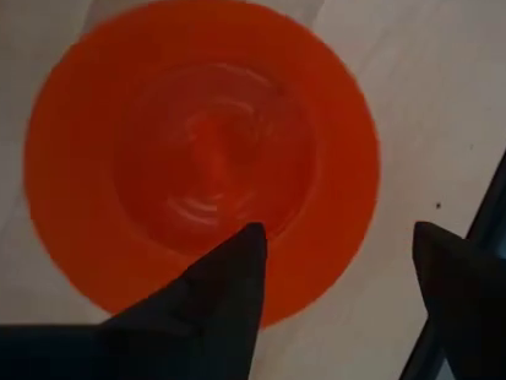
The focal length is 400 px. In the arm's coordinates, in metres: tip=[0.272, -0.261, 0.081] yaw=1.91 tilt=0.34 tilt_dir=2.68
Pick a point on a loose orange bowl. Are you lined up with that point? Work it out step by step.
Loose orange bowl: pixel (203, 153)
Spot straight below the gripper: (290, 192)
Gap right in the image ≈ -0.038 m
Gap up in the image ≈ 0.019 m
Image right, in the arm's axes = (cos(yaw), sin(yaw)) = (cos(1.91), sin(1.91)) = (-0.333, 0.943)
Image up, in the arm's axes = (-sin(yaw), cos(yaw)) = (-0.943, -0.333)
Move = gap right · image right + gap up · image up = -0.038 · (-0.333, 0.943) + 0.019 · (-0.943, -0.333) = (-0.005, -0.042) m
Goal = tip + move = (0.272, -0.261) + (-0.005, -0.042) = (0.267, -0.303) m
Distance to move = √((-0.005)² + (-0.042)²) = 0.042 m
Lined up (within 0.02 m)? 0.042 ≥ 0.02, so no
